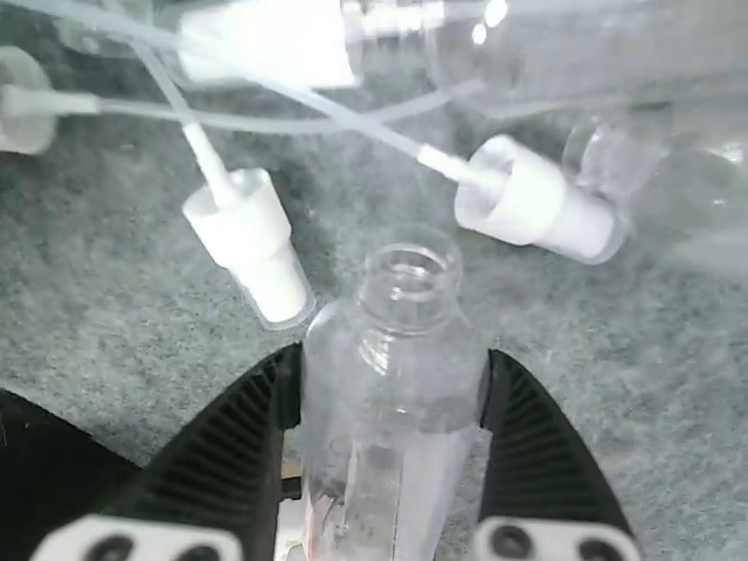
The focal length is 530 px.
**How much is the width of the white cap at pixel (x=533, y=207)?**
2.0 cm

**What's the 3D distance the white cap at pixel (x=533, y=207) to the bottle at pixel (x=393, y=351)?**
5.1 cm

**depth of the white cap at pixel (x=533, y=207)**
13.1 cm

